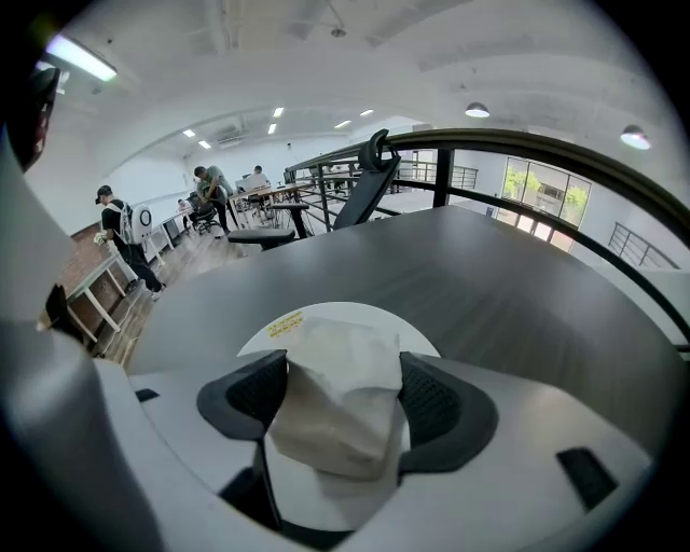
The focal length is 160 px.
Operator: what depth is the spot at pixel (304, 150) at
1. 113.6 centimeters
2. 542.5 centimeters
3. 248.3 centimeters
Robot: 2.
Operator: What's the camera depth reading for the spot at pixel (197, 254)?
1. 472.4 centimeters
2. 242.8 centimeters
3. 1789.0 centimeters
4. 919.3 centimeters
Robot: 2.
Operator: which is nearer, the spot at pixel (283, 311) or the spot at pixel (481, 195)
1. the spot at pixel (283, 311)
2. the spot at pixel (481, 195)
Robot: 1.
Operator: How long would a straight line from the spot at pixel (306, 292) to the spot at pixel (295, 275) be?
1. 6.7 centimeters
2. 4.2 centimeters
3. 10.6 centimeters
Robot: 2.
Operator: What's the depth to the spot at pixel (306, 292)?
1. 19.7 centimeters
2. 12.1 centimeters
Robot: 1.
